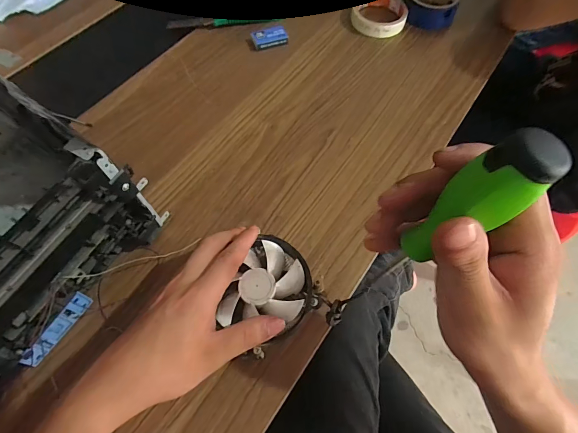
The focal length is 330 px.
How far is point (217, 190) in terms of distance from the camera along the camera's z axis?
0.406 metres

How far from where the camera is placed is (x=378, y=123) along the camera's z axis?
457 mm

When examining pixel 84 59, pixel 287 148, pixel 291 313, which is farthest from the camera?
pixel 84 59

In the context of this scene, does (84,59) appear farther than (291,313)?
Yes

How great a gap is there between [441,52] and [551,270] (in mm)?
461

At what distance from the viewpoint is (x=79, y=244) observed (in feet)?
0.915

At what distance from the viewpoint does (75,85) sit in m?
0.835

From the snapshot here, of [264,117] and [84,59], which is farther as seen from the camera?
[84,59]

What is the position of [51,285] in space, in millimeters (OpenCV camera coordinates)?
(-192, 56, 271)

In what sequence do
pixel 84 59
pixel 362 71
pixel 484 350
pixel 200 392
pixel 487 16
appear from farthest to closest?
pixel 84 59 > pixel 487 16 > pixel 362 71 > pixel 200 392 > pixel 484 350

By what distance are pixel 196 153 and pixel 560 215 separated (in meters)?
0.770

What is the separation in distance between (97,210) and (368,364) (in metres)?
0.337

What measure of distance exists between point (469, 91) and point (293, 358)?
1.431 ft

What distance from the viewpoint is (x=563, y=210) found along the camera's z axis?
687 millimetres

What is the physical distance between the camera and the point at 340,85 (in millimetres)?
482

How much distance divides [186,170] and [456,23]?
0.488m

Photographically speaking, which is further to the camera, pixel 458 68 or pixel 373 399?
pixel 458 68

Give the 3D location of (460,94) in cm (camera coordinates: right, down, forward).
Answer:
(24.4, -17.5, 47.8)

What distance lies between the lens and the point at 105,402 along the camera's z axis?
0.211 meters

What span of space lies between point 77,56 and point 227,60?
0.552 m

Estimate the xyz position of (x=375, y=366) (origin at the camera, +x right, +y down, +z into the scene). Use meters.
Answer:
(0.106, 0.186, 0.414)

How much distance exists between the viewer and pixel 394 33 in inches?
20.83

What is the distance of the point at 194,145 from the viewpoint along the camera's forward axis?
0.433 metres
